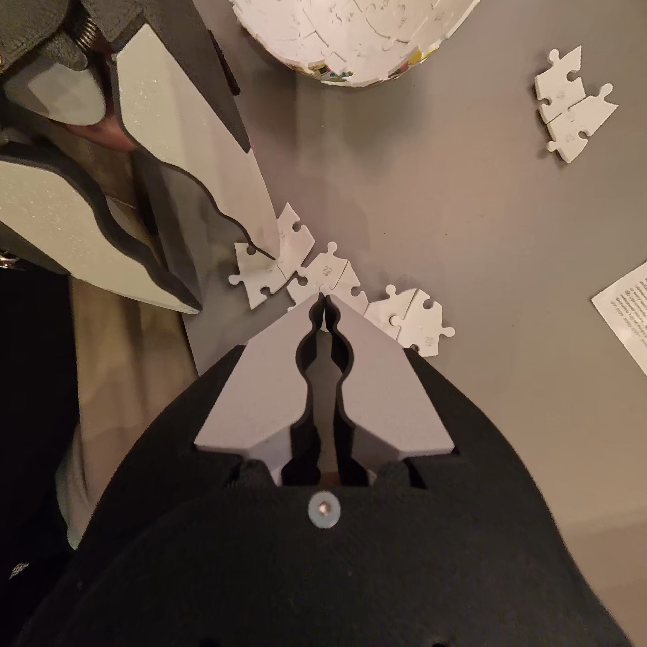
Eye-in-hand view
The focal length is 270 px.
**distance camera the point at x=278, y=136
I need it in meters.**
0.16 meters

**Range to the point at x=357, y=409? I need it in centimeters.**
7 centimeters

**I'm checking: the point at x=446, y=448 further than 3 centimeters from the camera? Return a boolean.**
true

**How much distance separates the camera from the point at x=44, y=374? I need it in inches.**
6 inches

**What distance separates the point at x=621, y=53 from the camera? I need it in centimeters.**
16 centimeters

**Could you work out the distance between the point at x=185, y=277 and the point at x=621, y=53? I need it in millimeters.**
284 millimeters

